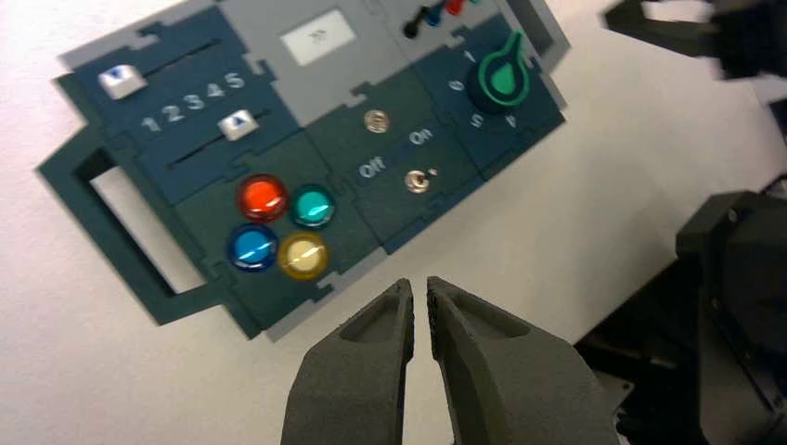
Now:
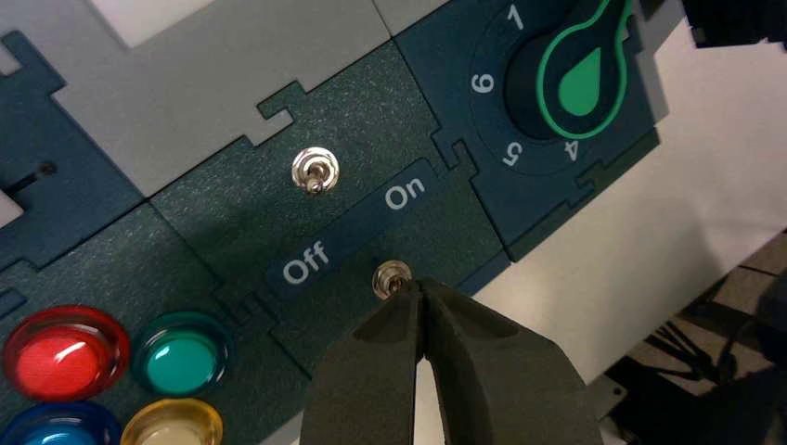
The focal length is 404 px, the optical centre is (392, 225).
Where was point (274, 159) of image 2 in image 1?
[358, 115]
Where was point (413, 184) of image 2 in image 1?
[424, 131]
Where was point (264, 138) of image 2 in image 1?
[353, 105]
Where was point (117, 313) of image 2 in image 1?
[285, 181]
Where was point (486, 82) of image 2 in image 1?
[457, 85]
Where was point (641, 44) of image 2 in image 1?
[541, 68]
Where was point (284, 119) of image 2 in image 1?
[362, 97]
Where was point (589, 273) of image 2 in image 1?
[561, 241]
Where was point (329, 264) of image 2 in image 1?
[385, 169]
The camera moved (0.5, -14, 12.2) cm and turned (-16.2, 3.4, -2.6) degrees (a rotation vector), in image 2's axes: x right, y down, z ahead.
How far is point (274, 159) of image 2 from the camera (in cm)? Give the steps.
Same point in image 1: (358, 115)
Lens distortion: small
With the camera's turn undone = (358, 115) rotated by (16.2, -3.4, 2.6) degrees = (336, -26)
Parallax in y = -26 - 159 = -185 px
Pixels from centre = -26 - 225 = -251 px
Depth = (focal length · move down - pixels from centre · move ahead) / parallax = (404 · (-14) - (-251) · 12.2) / (-185) = (-5656 - (-3062.2)) / (-185) = -2593.8 / (-185) = 14.0 cm
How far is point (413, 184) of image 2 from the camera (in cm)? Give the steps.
Same point in image 1: (424, 131)
Lens distortion: small
With the camera's turn undone = (424, 131) rotated by (16.2, -3.4, 2.6) degrees = (410, 0)
Parallax in y = 0 - 184 = -184 px
Pixels from centre = 0 - 225 = -225 px
Depth = (focal length · move down - pixels from centre · move ahead) / parallax = (404 · (-14) - (-225) · 12.2) / (-184) = (-5656 - (-2745)) / (-184) = -2911 / (-184) = 15.8 cm
